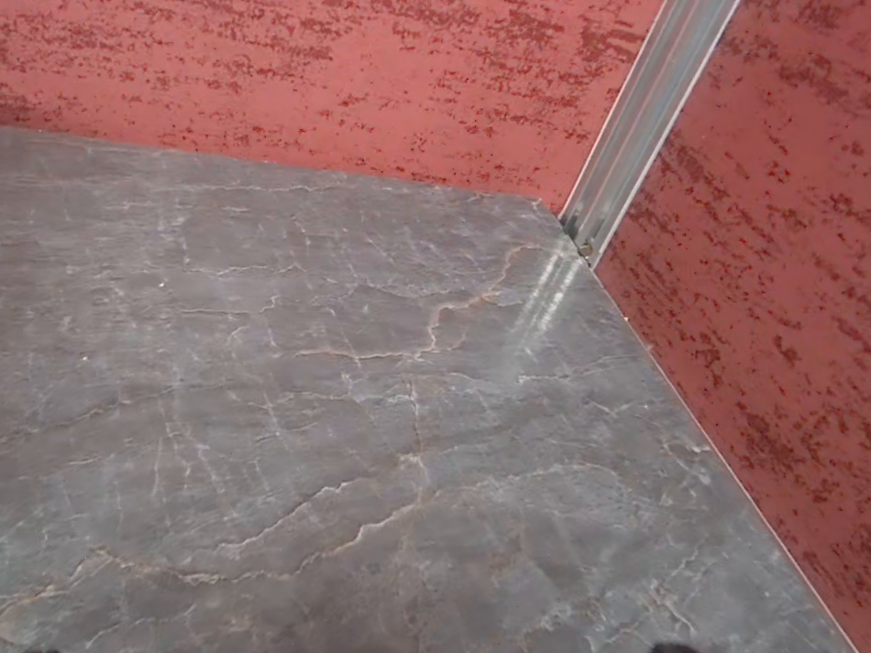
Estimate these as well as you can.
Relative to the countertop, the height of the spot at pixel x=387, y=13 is 10.2 cm.
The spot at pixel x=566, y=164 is 2.2 cm above the countertop.
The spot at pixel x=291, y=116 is 2.4 cm above the countertop.
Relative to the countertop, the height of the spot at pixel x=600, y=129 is 5.4 cm.
